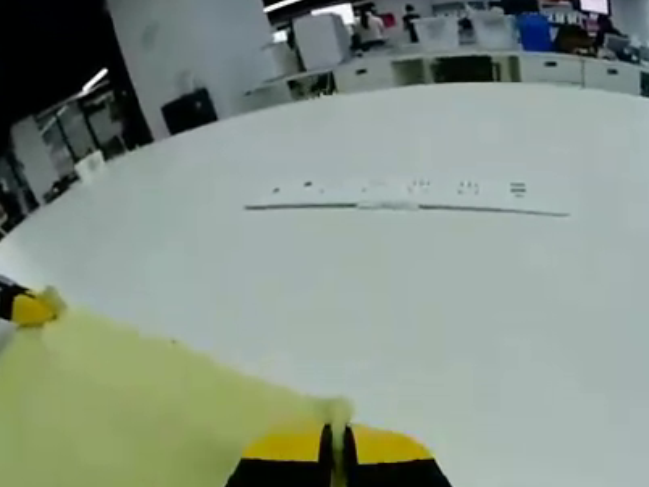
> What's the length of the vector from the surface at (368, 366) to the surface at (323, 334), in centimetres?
approx 3.4 centimetres
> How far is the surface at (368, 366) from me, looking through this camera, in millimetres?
Approximately 150 millimetres.
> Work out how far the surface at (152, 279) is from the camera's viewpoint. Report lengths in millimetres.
Roughly 278 millimetres from the viewpoint.
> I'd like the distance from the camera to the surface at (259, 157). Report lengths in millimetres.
Estimated at 499 millimetres.
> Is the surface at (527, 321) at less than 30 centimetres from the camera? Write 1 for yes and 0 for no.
1
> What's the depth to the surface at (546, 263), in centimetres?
Estimated at 17.1 centimetres.
